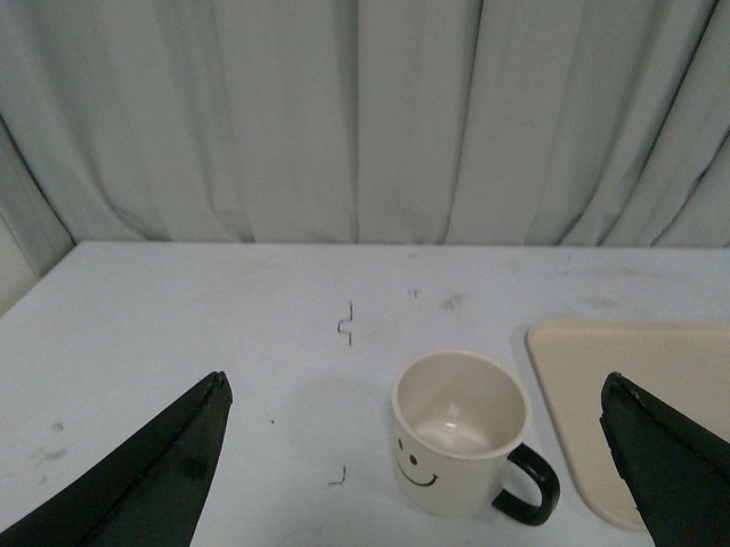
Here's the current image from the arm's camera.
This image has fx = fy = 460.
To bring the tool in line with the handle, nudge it right.
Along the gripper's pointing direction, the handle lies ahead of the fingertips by 117 millimetres.
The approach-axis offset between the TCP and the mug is 195 millimetres.
